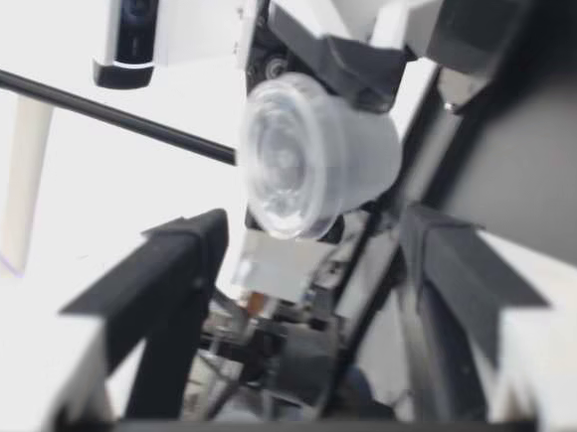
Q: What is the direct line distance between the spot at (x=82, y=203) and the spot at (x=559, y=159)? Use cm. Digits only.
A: 163.8
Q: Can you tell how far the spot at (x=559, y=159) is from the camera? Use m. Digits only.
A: 0.458
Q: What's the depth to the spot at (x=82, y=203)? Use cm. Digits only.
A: 188.3
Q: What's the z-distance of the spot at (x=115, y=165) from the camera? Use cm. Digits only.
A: 179.2
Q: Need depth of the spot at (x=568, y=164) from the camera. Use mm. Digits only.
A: 443
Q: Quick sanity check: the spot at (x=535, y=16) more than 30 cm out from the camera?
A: Yes
